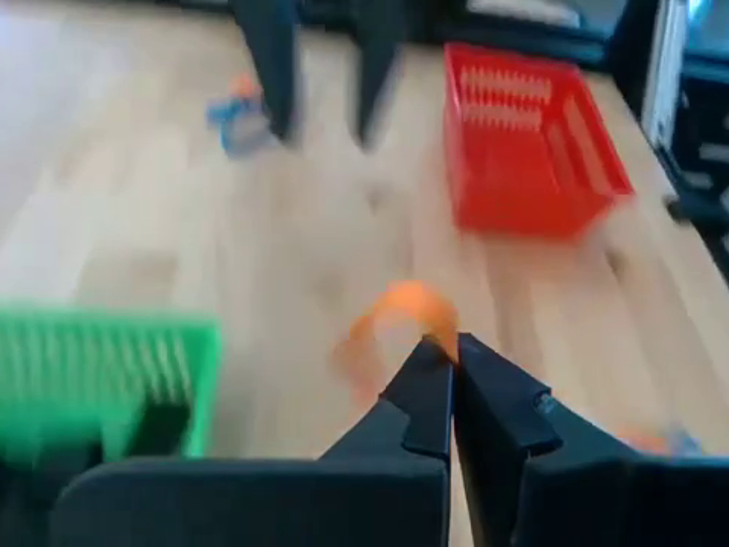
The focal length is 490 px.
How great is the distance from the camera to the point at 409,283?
29.9cm

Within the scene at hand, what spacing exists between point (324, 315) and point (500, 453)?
8.51 inches

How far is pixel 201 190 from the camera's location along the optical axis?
0.326 meters

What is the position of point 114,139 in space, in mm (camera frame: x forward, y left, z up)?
(345, 168, 91)

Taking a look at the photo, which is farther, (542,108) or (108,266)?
(542,108)

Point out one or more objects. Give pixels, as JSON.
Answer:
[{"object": "orange rubber band", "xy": [397, 322]}]

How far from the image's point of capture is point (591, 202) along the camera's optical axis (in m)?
0.300

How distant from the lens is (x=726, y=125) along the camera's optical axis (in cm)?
52.8

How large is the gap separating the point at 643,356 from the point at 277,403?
217 mm

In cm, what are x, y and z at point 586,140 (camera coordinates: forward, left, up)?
(35.0, -16.4, 9.8)

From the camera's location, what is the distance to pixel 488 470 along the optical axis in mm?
72

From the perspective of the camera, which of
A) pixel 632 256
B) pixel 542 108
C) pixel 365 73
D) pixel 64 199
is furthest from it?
pixel 542 108

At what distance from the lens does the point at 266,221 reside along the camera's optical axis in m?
0.318

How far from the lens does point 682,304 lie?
1.037 feet

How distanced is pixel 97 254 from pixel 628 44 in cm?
50.1

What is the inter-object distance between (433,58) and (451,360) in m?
0.442

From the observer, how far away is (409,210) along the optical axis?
1.114ft

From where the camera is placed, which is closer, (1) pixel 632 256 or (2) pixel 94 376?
(2) pixel 94 376
